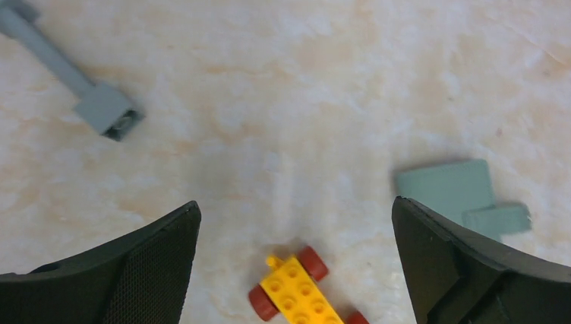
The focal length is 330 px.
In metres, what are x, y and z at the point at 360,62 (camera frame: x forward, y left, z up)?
(0.291, -0.067, 0.089)

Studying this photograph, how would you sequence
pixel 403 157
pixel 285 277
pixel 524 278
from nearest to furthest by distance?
pixel 524 278 < pixel 285 277 < pixel 403 157

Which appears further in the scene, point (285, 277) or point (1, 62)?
point (1, 62)

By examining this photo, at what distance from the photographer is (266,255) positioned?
0.269 metres

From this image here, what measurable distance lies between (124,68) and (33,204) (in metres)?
0.131

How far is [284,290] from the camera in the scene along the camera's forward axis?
0.238m

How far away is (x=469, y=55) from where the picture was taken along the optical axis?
0.296m

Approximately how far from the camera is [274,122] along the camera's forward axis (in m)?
0.282

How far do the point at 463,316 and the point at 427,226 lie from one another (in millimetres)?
34

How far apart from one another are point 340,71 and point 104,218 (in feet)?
0.761

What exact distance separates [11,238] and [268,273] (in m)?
0.202

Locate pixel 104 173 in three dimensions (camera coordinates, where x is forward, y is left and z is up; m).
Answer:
(0.272, 0.147, -0.009)

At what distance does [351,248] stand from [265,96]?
0.148m

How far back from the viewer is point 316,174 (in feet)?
0.913

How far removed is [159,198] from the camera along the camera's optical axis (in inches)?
10.70

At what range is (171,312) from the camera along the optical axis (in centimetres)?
11.6

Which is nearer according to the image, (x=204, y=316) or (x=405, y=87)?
(x=204, y=316)

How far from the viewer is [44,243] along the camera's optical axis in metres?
0.265

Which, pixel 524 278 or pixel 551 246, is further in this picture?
pixel 551 246

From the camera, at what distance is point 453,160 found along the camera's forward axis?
284mm

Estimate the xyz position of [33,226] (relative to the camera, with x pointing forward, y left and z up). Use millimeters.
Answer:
(266, 198, -51)

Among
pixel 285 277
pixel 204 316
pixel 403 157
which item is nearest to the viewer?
pixel 285 277

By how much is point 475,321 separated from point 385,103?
0.232 m
